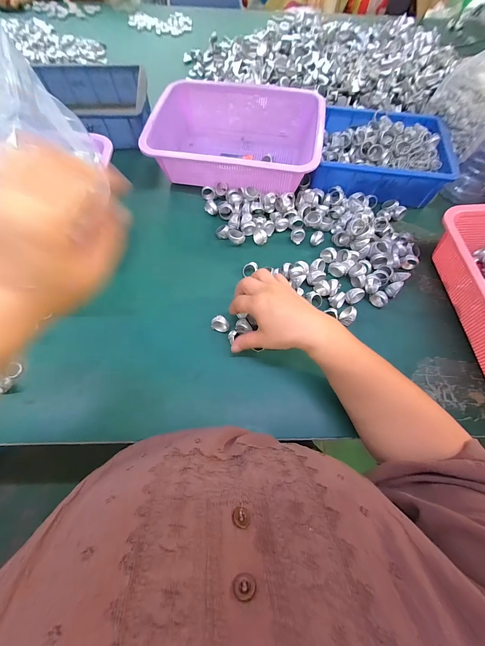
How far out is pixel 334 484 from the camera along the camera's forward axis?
0.683ft

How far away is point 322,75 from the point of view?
552 mm

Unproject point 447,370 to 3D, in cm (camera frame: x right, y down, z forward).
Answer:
(28.9, 6.8, 36.3)

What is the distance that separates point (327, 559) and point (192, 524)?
0.087 metres

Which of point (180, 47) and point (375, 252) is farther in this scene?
point (180, 47)

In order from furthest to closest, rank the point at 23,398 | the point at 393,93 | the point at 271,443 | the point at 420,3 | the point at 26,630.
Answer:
1. the point at 420,3
2. the point at 393,93
3. the point at 23,398
4. the point at 271,443
5. the point at 26,630

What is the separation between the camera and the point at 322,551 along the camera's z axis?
0.532ft

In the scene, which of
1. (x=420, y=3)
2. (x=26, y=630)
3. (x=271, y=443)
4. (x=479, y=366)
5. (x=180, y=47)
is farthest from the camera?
(x=420, y=3)

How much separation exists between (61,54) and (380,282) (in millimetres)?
903

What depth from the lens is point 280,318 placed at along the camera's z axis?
0.938 ft

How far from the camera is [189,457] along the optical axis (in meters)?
0.222

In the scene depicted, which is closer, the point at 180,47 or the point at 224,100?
the point at 224,100

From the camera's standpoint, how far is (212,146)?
539 mm

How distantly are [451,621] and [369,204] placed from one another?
515 mm

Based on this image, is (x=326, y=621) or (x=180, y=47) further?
(x=180, y=47)

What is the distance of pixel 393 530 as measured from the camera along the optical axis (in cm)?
17.6

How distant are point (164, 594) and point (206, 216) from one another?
1.551 feet

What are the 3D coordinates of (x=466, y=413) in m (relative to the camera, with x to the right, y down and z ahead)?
(0.298, 0.121, 0.342)

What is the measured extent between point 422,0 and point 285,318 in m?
2.721

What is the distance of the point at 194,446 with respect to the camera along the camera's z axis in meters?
0.239

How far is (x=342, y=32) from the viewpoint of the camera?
618 mm

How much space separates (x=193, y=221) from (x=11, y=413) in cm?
37.7

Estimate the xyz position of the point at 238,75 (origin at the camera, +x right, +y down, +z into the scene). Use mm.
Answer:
(-9, -559, 580)
